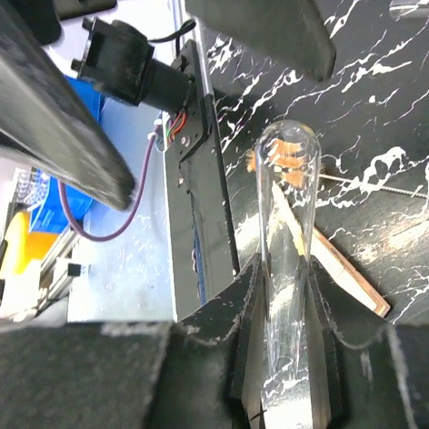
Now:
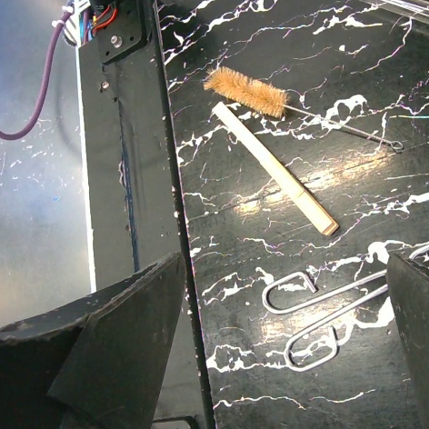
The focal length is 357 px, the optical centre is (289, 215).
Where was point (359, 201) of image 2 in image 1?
[411, 274]
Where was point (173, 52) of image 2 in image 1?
[227, 139]
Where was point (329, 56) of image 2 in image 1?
[360, 111]
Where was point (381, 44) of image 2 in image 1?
[413, 84]
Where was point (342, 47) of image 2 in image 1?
[372, 98]
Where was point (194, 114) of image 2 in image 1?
[247, 195]
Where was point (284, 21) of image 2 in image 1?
[314, 86]
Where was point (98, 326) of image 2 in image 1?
on the gripper
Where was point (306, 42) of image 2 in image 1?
[336, 102]
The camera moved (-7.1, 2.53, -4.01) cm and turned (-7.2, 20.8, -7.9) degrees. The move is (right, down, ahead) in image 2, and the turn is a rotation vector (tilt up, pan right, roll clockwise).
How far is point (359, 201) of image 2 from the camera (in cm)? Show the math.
Match in image 1: (411, 274)
Lens distortion: small
Without the rotation = (411, 274) rotated by (7.2, -20.8, 7.9) degrees = (271, 233)
Disparity in x = 271 - 359 = -88 px
Pixels from centre = 271 - 289 = -18 px
Depth = (focal length * move right - pixels from centre * move ahead) / disparity = (357 * (-7.1) - (-18) * (-4.01)) / (-88) = (-2534.7 - 72.18) / (-88) = -2606.88 / (-88) = 29.6 cm
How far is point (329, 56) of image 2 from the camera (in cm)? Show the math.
Match in image 1: (360, 111)
Lens distortion: small
Without the rotation = (360, 111) rotated by (7.2, -20.8, 7.9) degrees = (247, 64)
Disparity in x = 247 - 329 = -82 px
Pixels from centre = 247 - 289 = -42 px
Depth = (focal length * move right - pixels from centre * move ahead) / disparity = (357 * (-7.1) - (-42) * (-4.01)) / (-82) = (-2534.7 - 168.42) / (-82) = -2703.12 / (-82) = 33.0 cm
